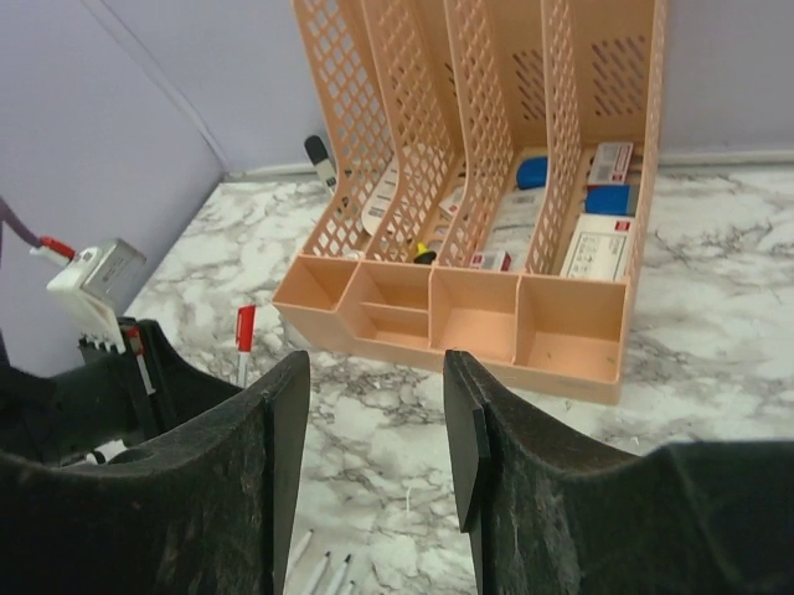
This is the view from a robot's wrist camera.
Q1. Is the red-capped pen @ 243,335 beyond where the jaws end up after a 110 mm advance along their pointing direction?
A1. Yes

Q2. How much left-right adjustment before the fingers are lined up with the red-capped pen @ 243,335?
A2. Left 126 mm

